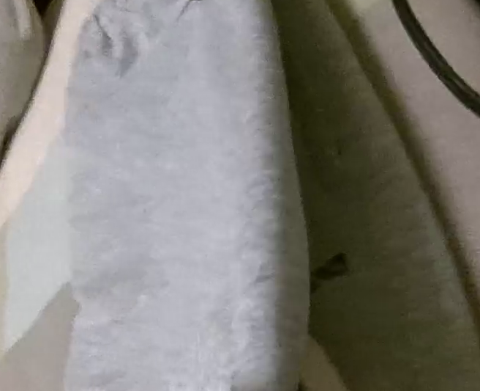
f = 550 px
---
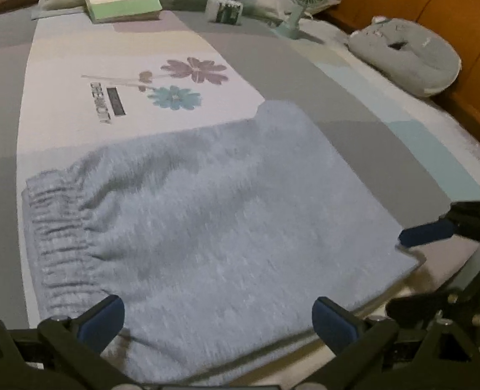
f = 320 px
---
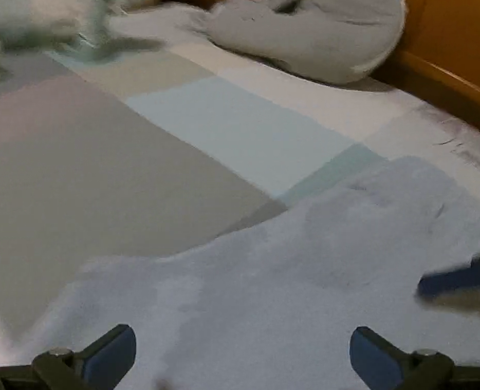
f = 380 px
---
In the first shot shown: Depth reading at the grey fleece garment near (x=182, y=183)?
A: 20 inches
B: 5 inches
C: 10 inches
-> C
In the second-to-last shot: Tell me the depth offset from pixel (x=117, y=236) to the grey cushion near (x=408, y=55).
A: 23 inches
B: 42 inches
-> A
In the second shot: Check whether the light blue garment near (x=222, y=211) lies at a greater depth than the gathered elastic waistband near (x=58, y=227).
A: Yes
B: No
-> A
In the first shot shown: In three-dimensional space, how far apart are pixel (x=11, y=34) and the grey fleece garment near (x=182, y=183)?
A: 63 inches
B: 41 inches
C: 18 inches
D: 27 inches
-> C
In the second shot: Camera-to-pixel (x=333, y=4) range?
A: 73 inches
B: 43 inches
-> B
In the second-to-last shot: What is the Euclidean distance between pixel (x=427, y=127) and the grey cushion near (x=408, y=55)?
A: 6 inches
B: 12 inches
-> B
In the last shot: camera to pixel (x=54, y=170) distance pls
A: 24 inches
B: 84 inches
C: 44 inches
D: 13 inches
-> D
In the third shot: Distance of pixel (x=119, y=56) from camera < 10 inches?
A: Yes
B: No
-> B
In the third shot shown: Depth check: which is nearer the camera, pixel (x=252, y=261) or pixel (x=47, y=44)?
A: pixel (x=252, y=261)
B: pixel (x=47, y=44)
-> A
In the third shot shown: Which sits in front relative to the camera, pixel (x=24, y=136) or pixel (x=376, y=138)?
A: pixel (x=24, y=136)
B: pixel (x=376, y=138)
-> A
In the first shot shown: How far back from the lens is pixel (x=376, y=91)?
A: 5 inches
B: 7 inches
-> B
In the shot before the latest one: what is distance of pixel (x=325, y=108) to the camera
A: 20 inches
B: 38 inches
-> A
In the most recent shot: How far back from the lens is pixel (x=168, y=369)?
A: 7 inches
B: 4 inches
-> A
